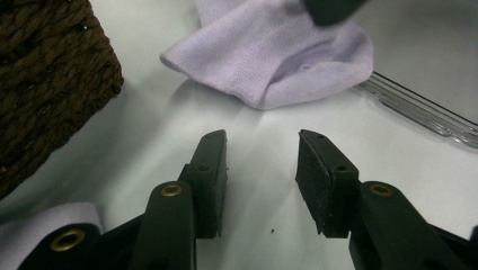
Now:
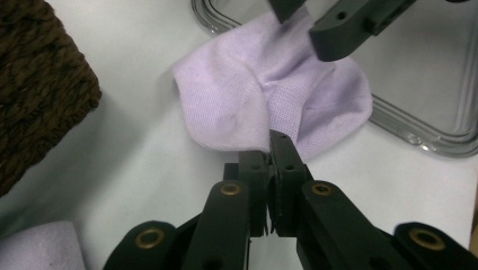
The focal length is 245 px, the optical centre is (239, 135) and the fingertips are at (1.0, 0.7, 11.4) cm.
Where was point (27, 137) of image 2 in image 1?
[53, 118]
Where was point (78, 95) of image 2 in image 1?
[102, 79]
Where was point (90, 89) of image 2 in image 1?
[113, 74]
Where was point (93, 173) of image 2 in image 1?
[114, 158]
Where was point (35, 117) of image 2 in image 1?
[61, 98]
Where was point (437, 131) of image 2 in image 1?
[469, 121]
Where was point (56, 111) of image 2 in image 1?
[81, 95]
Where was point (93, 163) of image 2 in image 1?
[114, 148]
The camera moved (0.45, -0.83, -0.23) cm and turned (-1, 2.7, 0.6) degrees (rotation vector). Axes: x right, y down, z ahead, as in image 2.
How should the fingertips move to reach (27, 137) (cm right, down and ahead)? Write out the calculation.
In image 1: (53, 118)
Lens distortion: small
Corrected for the turn = (53, 118) rotated by (1, -2.7, -0.6) degrees = (34, 115)
Parallax in y = 115 - 137 = -22 px
Pixels from centre = 115 - 135 = -20 px
Depth = (focal length * move down - pixels from centre * move ahead) / parallax = (245 * (-0.83) - (-20) * (-0.23)) / (-22) = (-203.35 - 4.6) / (-22) = -207.95 / (-22) = 9.5 cm
Right of the camera = (x - centre x) * depth / focal length = (27 - 239) * 9.5 / 245 = -8.2 cm
Down from the camera = (y - centre y) * depth / focal length = (137 - 135) * 9.5 / 245 = 0.1 cm
From the fingertips = (right, down, depth) - fingertips = (-8.2, 0.1, 9.5) - (1.0, 0.7, 11.4) = (-9.2, -0.6, -1.9) cm
Between the fingers? no
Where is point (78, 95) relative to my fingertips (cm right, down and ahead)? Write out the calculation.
In image 1: (102, 79)
Lens distortion: small
Corrected for the turn = (102, 79) rotated by (1, -2.7, -0.6) degrees = (85, 74)
Parallax in y = 74 - 95 = -21 px
Pixels from centre = 74 - 135 = -61 px
Depth = (focal length * move down - pixels from centre * move ahead) / parallax = (245 * (-0.83) - (-61) * (-0.23)) / (-21) = (-203.35 - 14.03) / (-21) = -217.38 / (-21) = 10.4 cm
Right of the camera = (x - centre x) * depth / focal length = (78 - 239) * 10.4 / 245 = -6.8 cm
Down from the camera = (y - centre y) * depth / focal length = (95 - 135) * 10.4 / 245 = -1.7 cm
From the fingertips = (right, down, depth) - fingertips = (-6.8, -1.7, 10.4) - (1.0, 0.7, 11.4) = (-7.8, -2.4, -1.0) cm
Between the fingers? no
